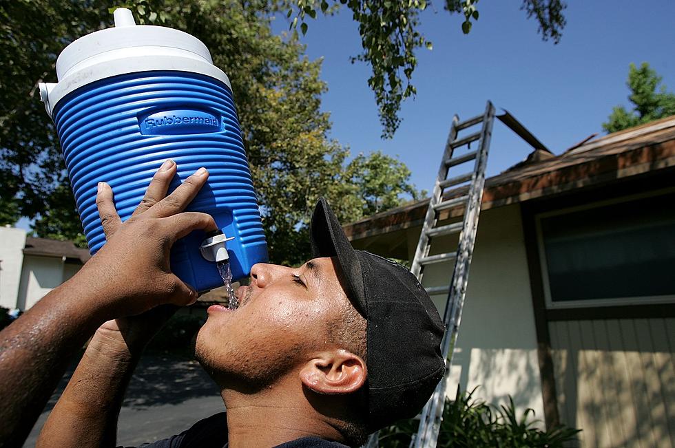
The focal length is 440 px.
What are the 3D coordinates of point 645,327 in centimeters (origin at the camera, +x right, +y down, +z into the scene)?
(279, 94, 400)

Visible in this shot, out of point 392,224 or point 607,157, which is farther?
point 392,224

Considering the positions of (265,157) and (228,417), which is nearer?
(228,417)

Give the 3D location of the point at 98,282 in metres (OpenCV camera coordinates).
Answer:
(-0.56, 0.14, 1.04)

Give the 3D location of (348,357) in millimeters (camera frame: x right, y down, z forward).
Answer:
(34, 425, 1403)

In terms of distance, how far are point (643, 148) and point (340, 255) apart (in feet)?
9.77

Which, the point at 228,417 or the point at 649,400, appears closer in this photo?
the point at 228,417

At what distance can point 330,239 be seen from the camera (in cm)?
156

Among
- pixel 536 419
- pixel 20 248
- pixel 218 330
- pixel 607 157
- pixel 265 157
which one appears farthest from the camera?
pixel 20 248

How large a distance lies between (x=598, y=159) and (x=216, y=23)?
6.49 meters

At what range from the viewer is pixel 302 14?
339 centimetres

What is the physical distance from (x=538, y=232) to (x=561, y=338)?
113cm

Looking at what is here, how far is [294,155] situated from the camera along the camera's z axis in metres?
13.6

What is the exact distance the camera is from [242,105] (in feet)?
35.5

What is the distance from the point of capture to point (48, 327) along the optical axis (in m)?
0.94

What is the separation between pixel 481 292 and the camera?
5273 mm

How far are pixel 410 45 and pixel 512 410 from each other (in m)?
3.90

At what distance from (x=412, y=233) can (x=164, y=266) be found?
5120mm

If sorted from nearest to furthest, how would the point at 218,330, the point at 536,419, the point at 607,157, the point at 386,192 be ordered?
the point at 218,330 → the point at 607,157 → the point at 536,419 → the point at 386,192

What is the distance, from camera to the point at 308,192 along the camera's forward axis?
45.3ft

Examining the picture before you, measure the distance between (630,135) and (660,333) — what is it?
2.42 m

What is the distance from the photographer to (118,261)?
1.08 metres

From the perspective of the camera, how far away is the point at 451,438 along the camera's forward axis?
4.47 m
